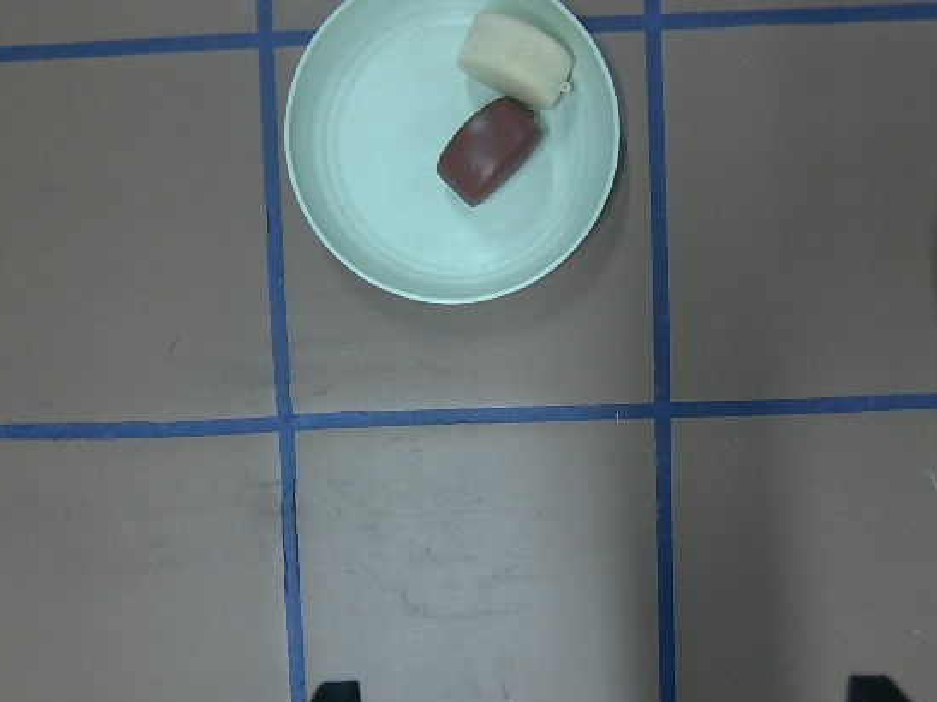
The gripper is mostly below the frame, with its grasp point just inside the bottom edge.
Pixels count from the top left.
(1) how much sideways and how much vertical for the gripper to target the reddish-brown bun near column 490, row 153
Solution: Left by 1.6 inches, then up by 6.9 inches.
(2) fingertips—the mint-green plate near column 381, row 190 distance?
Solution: 15.9 inches.
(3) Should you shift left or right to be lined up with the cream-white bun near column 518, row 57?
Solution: Left.
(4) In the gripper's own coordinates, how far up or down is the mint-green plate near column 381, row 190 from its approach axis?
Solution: Up by 6.3 inches.
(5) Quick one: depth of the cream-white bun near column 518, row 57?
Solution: 18.3 inches.
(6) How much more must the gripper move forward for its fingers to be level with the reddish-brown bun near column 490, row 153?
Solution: 12.5 inches.
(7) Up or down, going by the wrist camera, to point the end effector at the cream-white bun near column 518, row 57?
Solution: Up.
